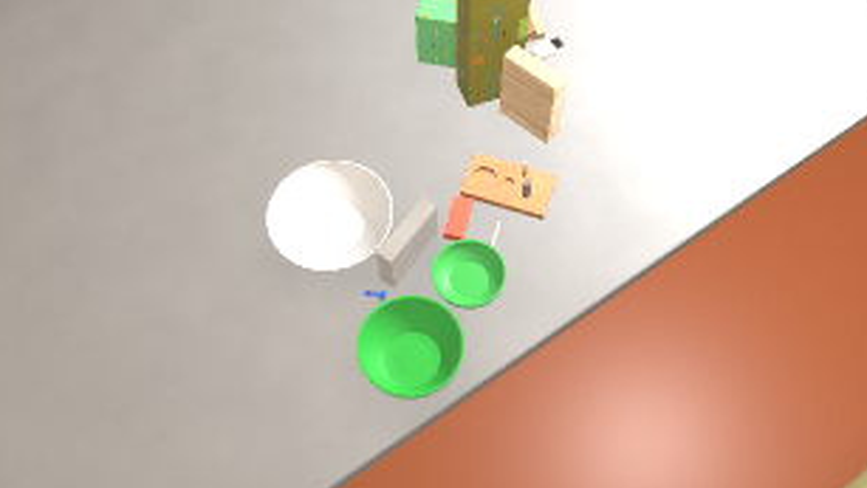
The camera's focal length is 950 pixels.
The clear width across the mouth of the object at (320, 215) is 14.1 centimeters.
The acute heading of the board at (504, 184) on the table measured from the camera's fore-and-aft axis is 69 deg.
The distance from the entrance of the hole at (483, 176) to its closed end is 0.8 centimeters.
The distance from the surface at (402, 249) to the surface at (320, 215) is 14.0 centimeters.
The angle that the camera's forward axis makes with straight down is 27 deg.
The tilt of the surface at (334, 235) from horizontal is 0 deg.
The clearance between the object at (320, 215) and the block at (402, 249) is 1.1 centimeters.
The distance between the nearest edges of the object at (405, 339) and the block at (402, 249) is 3.3 centimeters.
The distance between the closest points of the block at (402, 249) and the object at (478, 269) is 2.3 centimeters.
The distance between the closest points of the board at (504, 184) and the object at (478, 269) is 6.3 centimeters.
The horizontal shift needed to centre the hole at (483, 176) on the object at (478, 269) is 13.5 centimeters.
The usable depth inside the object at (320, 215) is 3.5 centimeters.
